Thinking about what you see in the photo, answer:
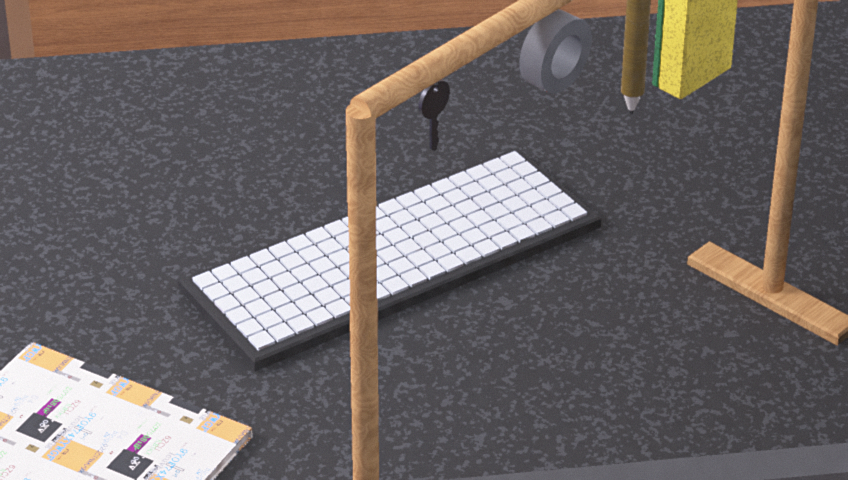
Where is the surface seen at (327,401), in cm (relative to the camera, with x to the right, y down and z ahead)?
(-7.9, 13.2, 198.4)

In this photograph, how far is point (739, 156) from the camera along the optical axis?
2256mm

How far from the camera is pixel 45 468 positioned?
1904mm

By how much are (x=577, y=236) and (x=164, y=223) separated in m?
0.369

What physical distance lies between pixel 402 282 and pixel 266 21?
161.9cm

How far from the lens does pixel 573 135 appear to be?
2.282m

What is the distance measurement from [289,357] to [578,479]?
891 millimetres

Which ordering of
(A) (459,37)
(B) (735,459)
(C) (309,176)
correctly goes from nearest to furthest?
(B) (735,459)
(A) (459,37)
(C) (309,176)

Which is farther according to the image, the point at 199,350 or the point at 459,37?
the point at 199,350

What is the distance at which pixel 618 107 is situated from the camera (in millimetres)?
2319

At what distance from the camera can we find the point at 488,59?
93.83 inches

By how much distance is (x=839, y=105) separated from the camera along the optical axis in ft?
7.621

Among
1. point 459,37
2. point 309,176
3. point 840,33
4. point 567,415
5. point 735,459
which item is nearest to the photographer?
point 735,459

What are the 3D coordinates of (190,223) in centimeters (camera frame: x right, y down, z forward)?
(-20.9, -1.5, 217.2)

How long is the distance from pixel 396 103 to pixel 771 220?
588 millimetres

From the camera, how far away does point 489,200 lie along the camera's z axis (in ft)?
7.128

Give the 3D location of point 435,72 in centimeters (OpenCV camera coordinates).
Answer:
(0.7, -10.8, 155.8)

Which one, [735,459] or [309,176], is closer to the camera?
[735,459]

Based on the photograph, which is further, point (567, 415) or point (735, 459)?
point (567, 415)

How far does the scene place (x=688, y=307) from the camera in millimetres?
2081

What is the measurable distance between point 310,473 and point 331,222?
308 mm

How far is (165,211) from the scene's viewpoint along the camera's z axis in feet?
7.173

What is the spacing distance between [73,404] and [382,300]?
281 mm
